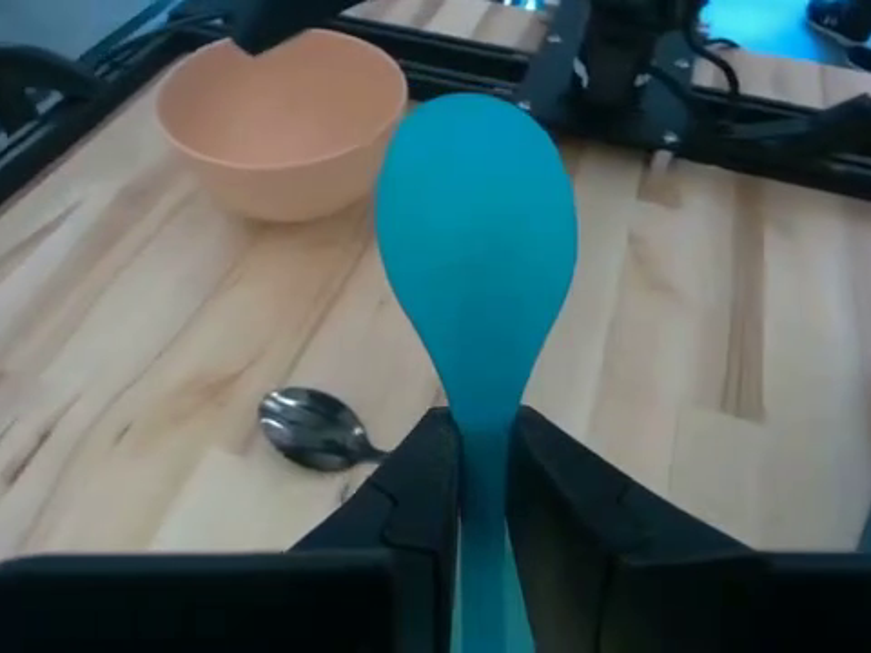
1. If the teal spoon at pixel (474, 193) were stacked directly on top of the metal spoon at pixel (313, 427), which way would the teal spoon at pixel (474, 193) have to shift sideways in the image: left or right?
left
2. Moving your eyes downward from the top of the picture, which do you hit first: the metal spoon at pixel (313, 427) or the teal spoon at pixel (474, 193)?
the teal spoon
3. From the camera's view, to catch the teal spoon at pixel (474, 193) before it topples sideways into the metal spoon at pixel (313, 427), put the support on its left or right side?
left
